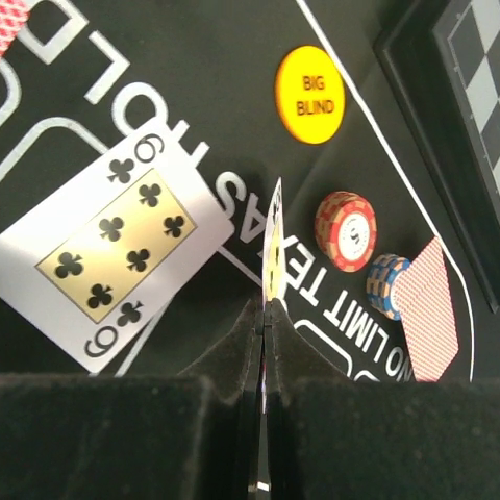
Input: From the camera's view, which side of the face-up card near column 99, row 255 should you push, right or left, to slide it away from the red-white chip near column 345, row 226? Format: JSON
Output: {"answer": "right"}
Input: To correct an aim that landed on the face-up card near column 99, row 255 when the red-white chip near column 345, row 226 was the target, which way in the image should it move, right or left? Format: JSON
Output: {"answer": "right"}
